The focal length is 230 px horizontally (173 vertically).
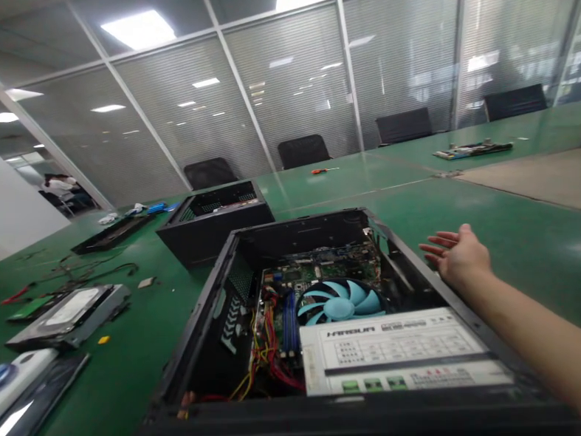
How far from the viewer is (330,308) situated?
0.310 meters

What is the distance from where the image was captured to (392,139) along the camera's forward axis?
2.103 meters

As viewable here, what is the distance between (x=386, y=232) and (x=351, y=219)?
4.57 inches

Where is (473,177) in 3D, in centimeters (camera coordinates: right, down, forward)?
(61.6, -18.5, 80.9)

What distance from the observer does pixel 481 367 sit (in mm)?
162

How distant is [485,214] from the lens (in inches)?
22.71

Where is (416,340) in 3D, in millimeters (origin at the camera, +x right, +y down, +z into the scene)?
(97, 126, 187)

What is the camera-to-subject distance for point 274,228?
0.465 meters

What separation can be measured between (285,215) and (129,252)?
620 mm

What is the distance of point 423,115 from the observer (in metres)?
2.120

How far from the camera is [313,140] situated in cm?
242.1

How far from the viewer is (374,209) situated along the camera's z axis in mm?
737

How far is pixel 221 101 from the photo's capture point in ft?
24.103

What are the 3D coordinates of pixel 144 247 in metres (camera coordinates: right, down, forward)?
(-0.562, 0.150, 0.856)
